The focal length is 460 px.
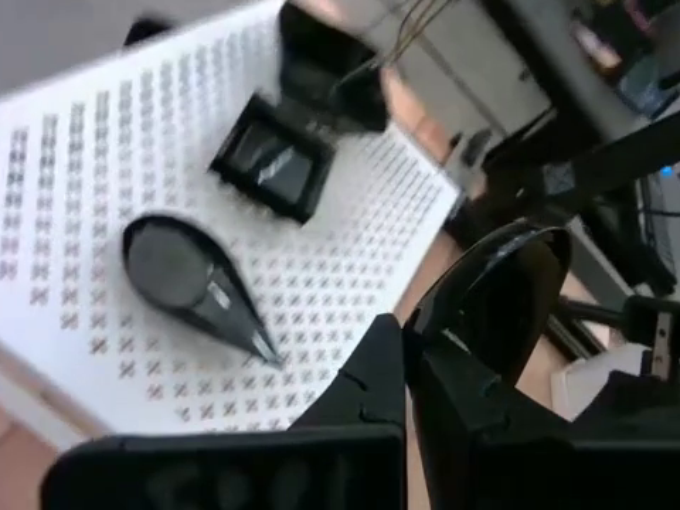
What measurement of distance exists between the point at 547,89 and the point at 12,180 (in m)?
0.830

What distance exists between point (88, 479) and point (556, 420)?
5.5 centimetres

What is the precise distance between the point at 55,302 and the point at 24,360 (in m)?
0.026

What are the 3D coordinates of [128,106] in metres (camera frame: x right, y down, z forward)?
(-0.118, -0.083, 0.263)

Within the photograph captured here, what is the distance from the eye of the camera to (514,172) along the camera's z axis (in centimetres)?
56.8

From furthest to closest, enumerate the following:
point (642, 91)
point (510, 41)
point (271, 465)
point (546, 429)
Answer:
point (642, 91), point (510, 41), point (546, 429), point (271, 465)

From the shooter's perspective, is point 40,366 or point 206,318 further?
point 206,318

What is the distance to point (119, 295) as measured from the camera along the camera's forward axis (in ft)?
0.723

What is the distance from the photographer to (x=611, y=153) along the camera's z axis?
1.589 feet

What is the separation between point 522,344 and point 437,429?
6.7 cm

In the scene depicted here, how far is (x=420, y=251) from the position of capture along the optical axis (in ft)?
1.156

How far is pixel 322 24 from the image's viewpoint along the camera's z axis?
331mm

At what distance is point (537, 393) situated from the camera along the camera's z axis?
60.7cm

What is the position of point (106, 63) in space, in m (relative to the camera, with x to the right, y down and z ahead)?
(-0.131, -0.109, 0.268)

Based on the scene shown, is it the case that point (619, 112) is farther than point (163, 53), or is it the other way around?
point (619, 112)

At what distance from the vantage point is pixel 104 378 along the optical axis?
0.203 m

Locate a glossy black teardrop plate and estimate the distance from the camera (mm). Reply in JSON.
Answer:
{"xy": [495, 289], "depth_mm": 119}

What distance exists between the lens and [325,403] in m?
0.067
